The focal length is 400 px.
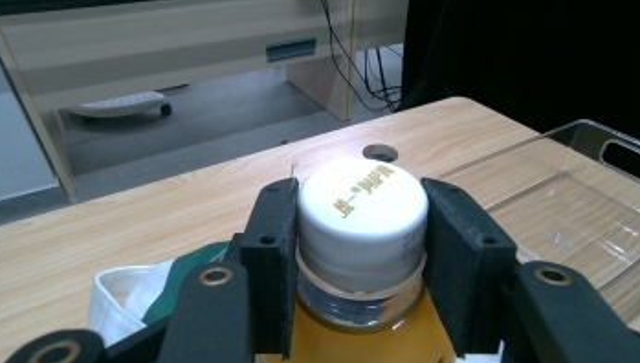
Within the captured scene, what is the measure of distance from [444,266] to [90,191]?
5.198 ft

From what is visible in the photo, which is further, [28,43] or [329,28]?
[329,28]

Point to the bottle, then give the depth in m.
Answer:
(360,354), 0.081 m

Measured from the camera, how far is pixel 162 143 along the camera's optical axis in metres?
1.684

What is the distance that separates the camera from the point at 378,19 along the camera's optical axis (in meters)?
1.687

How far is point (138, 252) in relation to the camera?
39.6 cm

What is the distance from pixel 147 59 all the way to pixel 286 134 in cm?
64.5

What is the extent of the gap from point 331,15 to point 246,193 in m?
1.284

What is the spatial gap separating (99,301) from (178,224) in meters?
0.201

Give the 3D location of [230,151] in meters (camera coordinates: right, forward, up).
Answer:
(-0.372, 1.651, 0.125)

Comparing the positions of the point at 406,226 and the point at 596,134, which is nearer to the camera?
the point at 406,226

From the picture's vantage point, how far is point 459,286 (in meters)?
0.074

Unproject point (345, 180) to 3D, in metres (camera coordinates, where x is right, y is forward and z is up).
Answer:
(0.006, 0.090, 0.000)

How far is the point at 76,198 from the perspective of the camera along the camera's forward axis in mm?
1370

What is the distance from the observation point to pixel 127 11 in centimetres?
121.9

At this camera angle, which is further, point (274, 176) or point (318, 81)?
point (318, 81)

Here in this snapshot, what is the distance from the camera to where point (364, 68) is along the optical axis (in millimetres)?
1840

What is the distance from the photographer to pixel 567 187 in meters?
0.496
